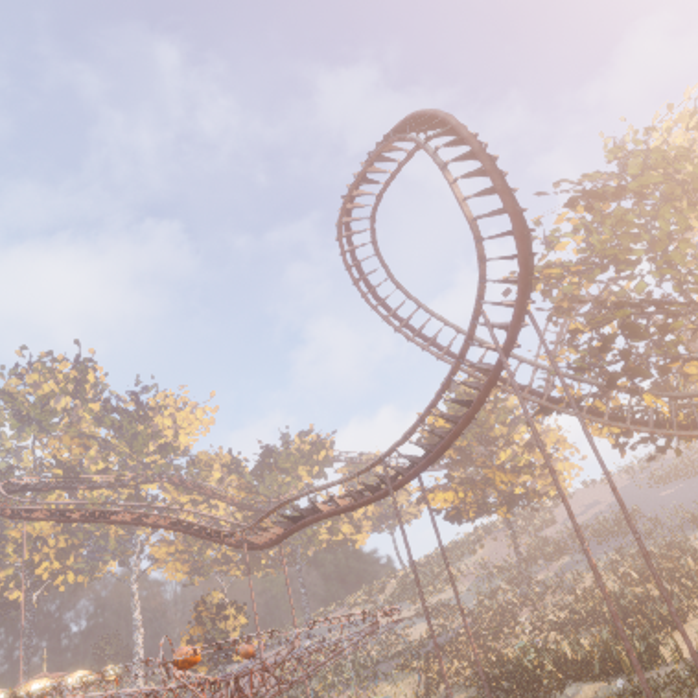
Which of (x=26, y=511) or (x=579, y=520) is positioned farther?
(x=579, y=520)

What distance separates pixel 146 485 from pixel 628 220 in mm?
53614

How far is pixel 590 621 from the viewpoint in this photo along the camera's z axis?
3389 cm

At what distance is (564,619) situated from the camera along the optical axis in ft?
120

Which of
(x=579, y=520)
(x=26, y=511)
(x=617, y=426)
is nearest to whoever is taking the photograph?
(x=617, y=426)

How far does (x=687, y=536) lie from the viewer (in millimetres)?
42561

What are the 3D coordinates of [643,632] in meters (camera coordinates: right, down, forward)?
(10.66, 10.32, 24.07)

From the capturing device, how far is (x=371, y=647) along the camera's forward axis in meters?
47.8

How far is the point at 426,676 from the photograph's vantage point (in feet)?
112

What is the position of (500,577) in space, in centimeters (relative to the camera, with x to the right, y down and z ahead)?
(1234, 1903, 5348)

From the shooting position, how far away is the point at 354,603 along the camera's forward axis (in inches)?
2839

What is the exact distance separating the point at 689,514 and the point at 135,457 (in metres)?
53.7

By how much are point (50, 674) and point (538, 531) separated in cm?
4918

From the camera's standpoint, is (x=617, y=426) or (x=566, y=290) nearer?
(x=617, y=426)

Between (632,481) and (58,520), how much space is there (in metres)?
60.4

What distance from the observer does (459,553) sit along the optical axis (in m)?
68.6

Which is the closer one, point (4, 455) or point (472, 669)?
point (472, 669)

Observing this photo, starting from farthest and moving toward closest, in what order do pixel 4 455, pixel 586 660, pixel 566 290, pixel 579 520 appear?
1. pixel 4 455
2. pixel 579 520
3. pixel 566 290
4. pixel 586 660

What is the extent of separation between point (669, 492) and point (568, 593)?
23.6 m

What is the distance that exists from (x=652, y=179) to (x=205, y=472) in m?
60.2

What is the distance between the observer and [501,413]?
4615 cm

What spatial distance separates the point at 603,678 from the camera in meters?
22.1

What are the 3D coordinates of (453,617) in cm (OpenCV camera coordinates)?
(751, 1999, 4748)
